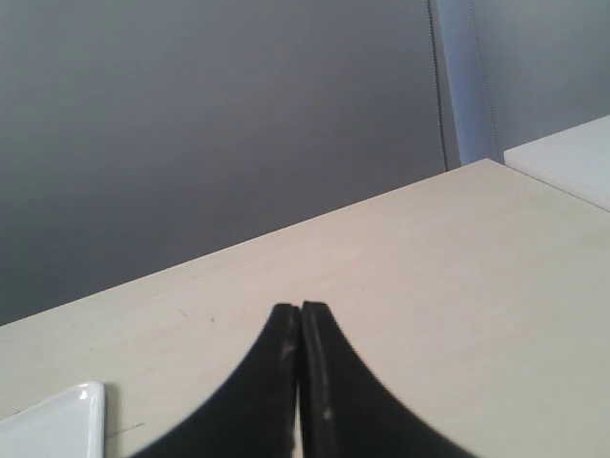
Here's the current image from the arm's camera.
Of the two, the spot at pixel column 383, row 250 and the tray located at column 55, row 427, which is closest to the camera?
tray located at column 55, row 427

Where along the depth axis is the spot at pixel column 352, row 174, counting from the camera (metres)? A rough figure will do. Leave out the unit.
0.97

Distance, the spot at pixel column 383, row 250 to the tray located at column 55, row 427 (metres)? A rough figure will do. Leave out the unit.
0.39

